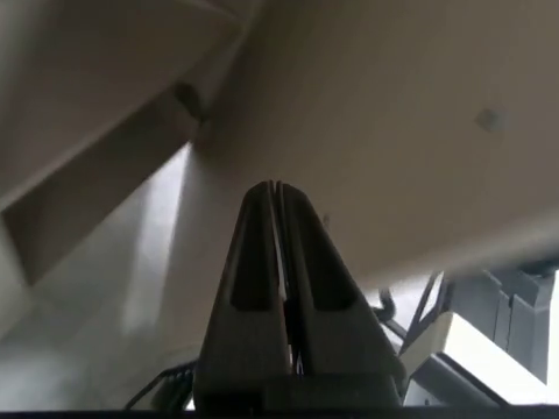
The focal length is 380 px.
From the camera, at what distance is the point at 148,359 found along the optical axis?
0.637 m

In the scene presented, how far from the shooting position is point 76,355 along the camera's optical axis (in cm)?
58.4

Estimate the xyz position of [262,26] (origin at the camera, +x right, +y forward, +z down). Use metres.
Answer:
(-0.024, 0.514, -0.249)

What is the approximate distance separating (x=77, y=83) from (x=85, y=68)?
0.021 m

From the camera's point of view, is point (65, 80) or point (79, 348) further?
point (79, 348)

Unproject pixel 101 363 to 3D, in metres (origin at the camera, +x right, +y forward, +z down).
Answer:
(-0.295, 0.598, 0.257)

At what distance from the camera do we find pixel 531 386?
0.367 metres

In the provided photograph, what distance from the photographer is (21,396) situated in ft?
1.729

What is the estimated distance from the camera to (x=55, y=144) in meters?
0.309

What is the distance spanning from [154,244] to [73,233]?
0.631 ft

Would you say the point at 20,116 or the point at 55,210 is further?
the point at 55,210

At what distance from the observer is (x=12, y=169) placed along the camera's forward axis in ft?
0.929

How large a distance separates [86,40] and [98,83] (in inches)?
2.13

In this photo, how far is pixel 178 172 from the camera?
0.806 metres

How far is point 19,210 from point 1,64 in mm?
279

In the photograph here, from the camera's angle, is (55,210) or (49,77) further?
(55,210)

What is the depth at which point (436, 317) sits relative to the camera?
39.6 cm

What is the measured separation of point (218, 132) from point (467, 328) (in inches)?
17.28

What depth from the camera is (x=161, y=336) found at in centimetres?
66.2

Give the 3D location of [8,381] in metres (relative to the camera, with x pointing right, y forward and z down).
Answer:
(-0.407, 0.525, 0.258)

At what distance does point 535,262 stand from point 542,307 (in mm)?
49
